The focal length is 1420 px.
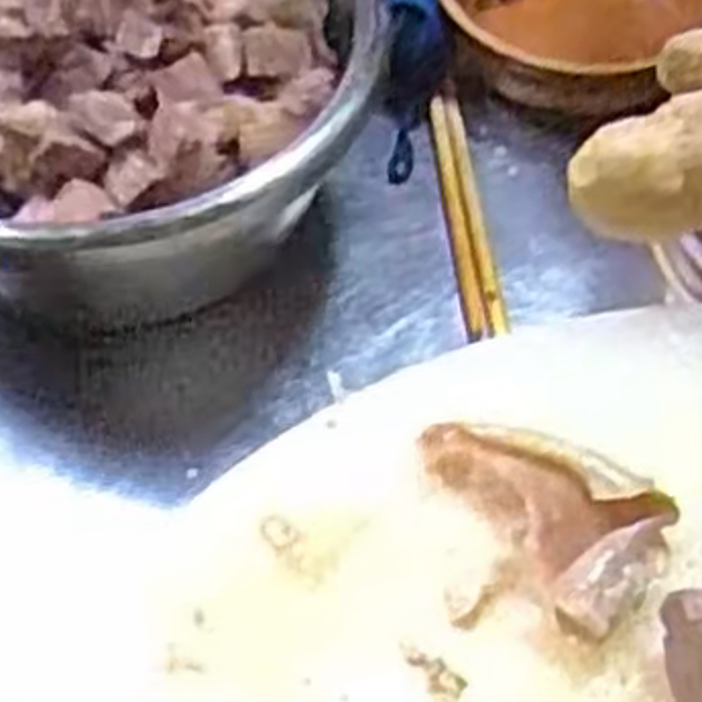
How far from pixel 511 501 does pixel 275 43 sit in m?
0.20

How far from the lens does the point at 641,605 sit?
0.34 meters

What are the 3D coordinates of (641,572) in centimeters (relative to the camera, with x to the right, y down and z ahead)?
(7.2, 5.5, 34.6)

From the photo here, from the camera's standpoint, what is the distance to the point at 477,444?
0.37 m

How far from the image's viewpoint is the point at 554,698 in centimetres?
33.2

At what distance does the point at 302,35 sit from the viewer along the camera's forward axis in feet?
1.57

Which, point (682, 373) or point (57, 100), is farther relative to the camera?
point (57, 100)

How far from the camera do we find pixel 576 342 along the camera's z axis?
38.8cm

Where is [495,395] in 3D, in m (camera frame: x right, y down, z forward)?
(0.038, 0.012, 0.375)

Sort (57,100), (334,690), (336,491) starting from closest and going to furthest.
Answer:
(334,690)
(336,491)
(57,100)

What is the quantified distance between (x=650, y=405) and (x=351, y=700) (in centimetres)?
11.3

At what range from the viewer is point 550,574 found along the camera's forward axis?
13.61 inches

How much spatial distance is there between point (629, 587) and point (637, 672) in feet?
0.07

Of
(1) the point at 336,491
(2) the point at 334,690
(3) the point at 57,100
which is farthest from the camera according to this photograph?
(3) the point at 57,100

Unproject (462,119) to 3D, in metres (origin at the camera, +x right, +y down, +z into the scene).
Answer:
(0.043, -0.088, 0.545)

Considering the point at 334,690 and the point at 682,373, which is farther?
the point at 682,373

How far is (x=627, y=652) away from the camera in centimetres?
33.6

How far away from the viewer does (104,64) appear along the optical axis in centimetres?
45.0

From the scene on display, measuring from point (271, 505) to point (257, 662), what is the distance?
0.04 metres

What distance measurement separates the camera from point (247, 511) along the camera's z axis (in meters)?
0.36

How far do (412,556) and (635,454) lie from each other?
2.53 inches

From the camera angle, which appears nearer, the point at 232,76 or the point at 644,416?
the point at 644,416
